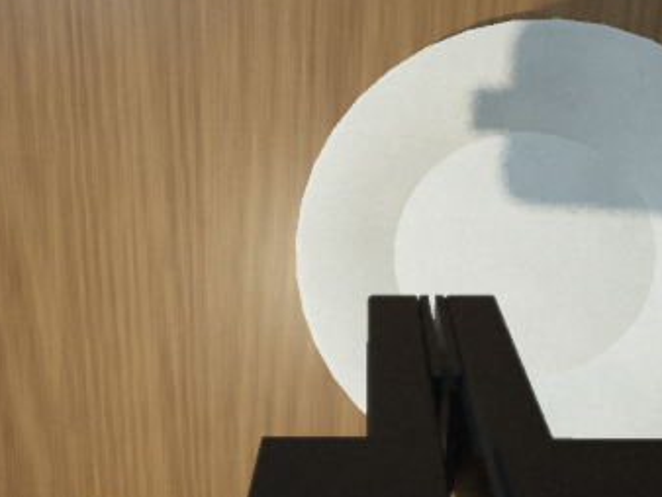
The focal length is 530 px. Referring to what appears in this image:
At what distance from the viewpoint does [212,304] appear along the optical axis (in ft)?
0.823

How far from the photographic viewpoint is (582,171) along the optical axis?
0.646 feet

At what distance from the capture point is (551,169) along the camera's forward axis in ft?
0.655

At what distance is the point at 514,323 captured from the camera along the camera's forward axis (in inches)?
8.44

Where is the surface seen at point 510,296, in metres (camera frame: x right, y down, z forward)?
(0.072, 0.019, 0.213)

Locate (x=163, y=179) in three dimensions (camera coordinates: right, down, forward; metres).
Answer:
(-0.075, -0.032, 0.245)

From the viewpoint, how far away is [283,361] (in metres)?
0.248

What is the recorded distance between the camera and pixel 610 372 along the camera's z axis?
0.206 m

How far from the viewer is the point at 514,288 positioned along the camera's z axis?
8.33 inches

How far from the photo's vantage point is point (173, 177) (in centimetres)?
24.3

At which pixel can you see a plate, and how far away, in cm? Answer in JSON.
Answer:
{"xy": [559, 222], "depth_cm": 20.2}
